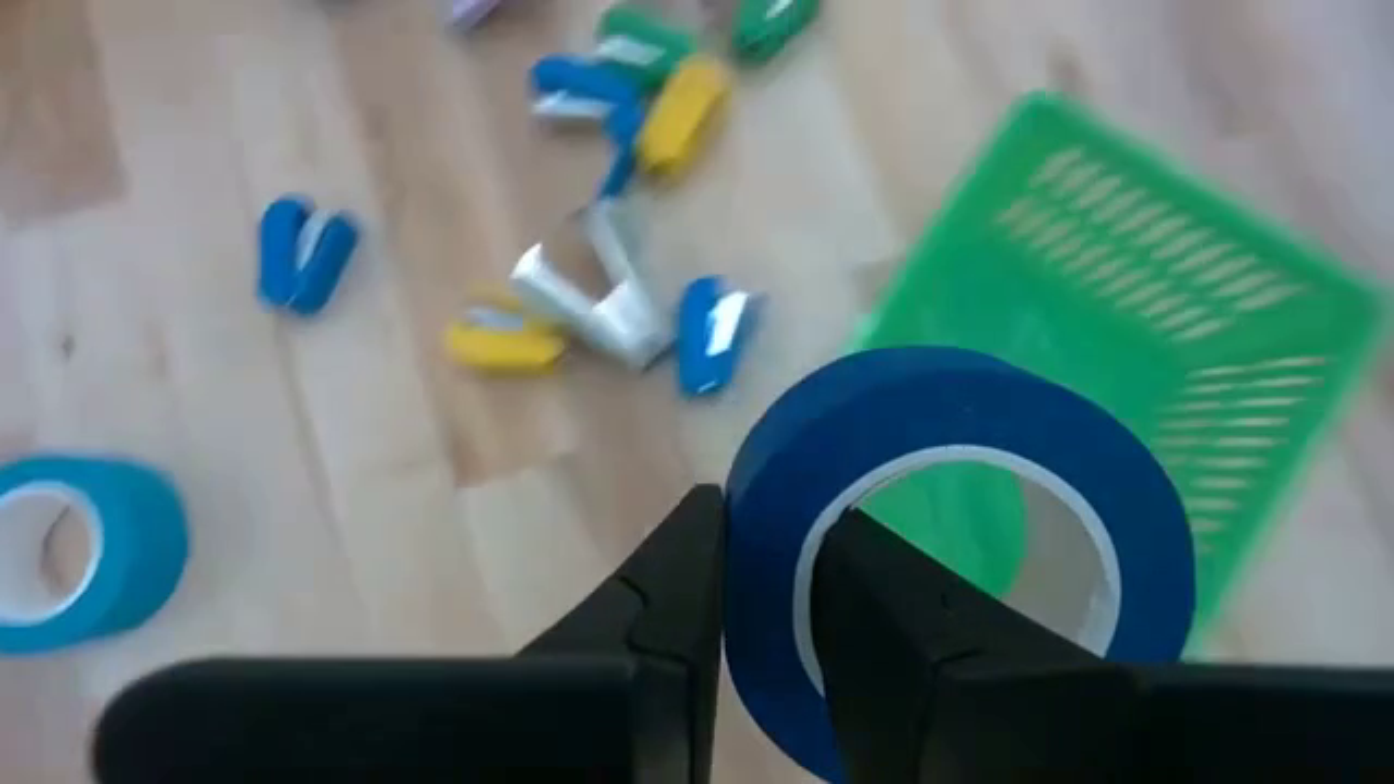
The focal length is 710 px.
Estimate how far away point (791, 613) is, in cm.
9.1
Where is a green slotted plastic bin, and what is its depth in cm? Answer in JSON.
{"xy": [1092, 271], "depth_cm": 23.4}
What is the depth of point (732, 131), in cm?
25.8
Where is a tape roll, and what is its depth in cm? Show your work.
Pixel: (109, 493)
Opposite edges: (94, 458), (94, 637)
Size in pixels = 637 - 458 = 179 px
Physical size ~ 5.6 cm
Depth = focal length * physical size / size in pixels = 710 * 5.6 / 179 = 22.2 cm
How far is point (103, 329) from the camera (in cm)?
25.4
